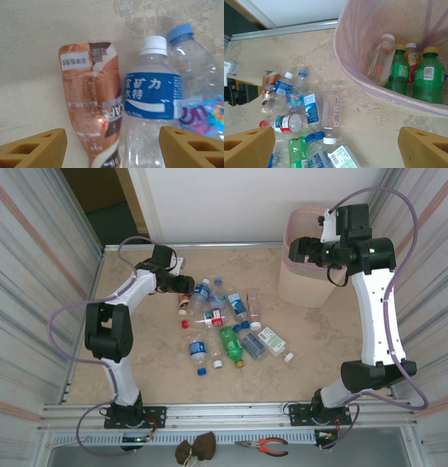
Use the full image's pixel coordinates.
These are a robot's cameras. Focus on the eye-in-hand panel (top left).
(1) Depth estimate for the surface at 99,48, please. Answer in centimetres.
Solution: 11.8 cm
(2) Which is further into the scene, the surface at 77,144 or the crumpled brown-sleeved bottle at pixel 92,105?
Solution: The surface at 77,144
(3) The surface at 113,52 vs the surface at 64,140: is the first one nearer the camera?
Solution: No
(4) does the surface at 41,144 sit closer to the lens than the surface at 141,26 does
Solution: Yes
